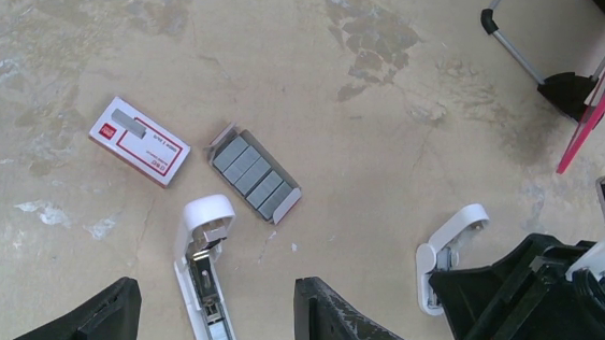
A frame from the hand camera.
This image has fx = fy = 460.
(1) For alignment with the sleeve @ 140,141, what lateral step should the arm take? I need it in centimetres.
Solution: 7 centimetres left.
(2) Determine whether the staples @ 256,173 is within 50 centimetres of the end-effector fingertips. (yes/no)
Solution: Yes.
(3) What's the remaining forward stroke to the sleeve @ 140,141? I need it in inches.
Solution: 7 inches.
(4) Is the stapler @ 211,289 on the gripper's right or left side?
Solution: Left.
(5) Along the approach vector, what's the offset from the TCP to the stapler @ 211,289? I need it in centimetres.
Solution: 10 centimetres.
